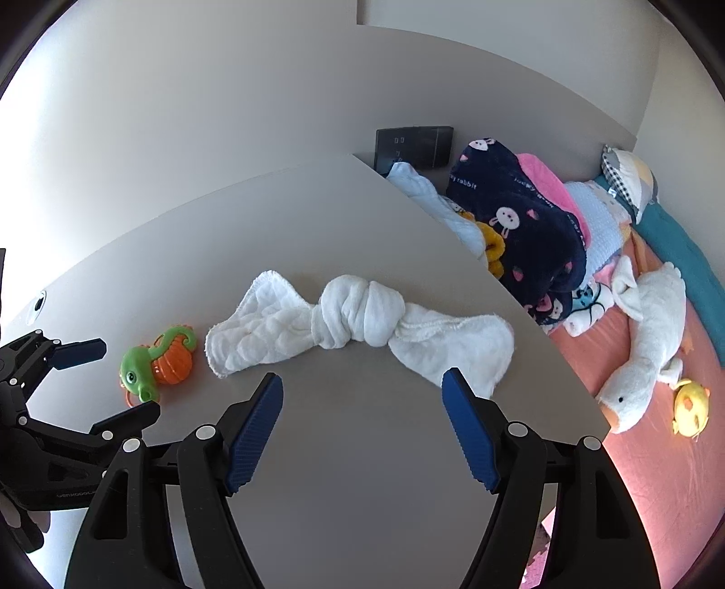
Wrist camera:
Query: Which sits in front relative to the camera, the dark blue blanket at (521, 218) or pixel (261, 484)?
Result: Pixel (261, 484).
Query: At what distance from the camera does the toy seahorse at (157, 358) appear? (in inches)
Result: Roughly 6.3 inches.
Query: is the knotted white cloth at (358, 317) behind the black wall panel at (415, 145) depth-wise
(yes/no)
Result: No.
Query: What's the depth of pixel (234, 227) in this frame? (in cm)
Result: Roughly 27.9 centimeters.
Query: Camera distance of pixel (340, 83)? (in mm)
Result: Roughly 291 millimeters.
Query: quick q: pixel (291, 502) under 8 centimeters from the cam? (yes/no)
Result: No.
